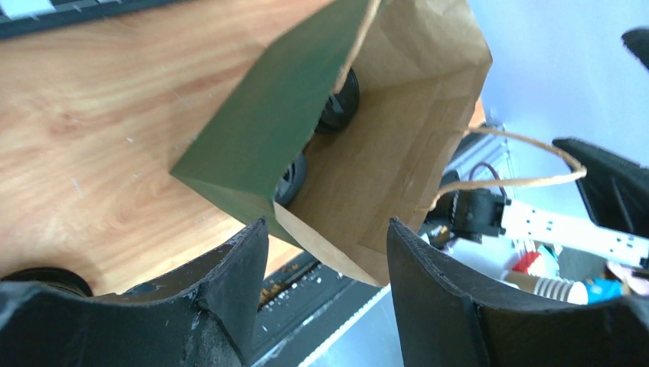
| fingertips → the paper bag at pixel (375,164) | 177 mm |
